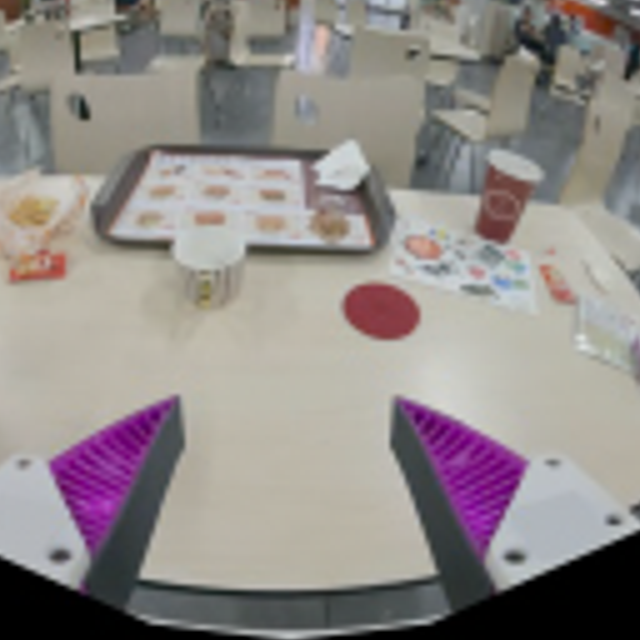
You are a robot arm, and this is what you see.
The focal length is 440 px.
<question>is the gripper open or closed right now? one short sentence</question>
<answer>The gripper is open.</answer>
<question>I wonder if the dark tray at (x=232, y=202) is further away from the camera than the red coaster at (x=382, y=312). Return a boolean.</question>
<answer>true</answer>
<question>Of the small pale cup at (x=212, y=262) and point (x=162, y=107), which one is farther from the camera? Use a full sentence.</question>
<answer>Depth comparison of point (x=162, y=107) and the small pale cup at (x=212, y=262): the farther is point (x=162, y=107).</answer>
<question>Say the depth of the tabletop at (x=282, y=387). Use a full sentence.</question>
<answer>In this image, the depth of the tabletop at (x=282, y=387) is roughly 41.2 centimeters.</answer>
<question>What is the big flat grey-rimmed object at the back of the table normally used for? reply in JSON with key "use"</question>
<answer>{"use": "carrying food and drinks"}</answer>
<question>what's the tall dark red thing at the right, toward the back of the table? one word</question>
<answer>Cup</answer>
